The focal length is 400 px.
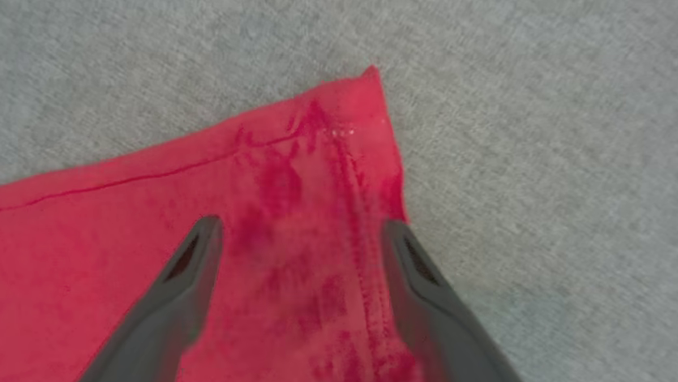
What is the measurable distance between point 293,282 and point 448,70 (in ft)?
0.251

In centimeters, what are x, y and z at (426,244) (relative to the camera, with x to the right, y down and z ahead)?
(2.6, 1.6, 12.4)

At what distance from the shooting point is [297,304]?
0.401 feet

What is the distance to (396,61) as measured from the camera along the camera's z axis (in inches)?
4.55

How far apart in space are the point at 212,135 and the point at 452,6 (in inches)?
3.04

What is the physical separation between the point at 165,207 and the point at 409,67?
0.269ft

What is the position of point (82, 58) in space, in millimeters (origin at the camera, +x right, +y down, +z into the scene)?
(-75, -39, 107)

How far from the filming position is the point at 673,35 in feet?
0.405

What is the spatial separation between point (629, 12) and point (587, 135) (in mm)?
36

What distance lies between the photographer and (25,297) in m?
0.115

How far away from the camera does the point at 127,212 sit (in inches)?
4.47

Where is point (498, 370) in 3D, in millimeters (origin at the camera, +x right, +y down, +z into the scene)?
(26, 30, 69)

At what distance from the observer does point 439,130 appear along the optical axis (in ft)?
0.393

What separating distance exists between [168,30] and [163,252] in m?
0.066

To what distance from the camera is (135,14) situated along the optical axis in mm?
107

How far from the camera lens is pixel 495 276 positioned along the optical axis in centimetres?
12.8

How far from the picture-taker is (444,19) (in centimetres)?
11.6

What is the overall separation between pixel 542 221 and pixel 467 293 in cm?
3.1
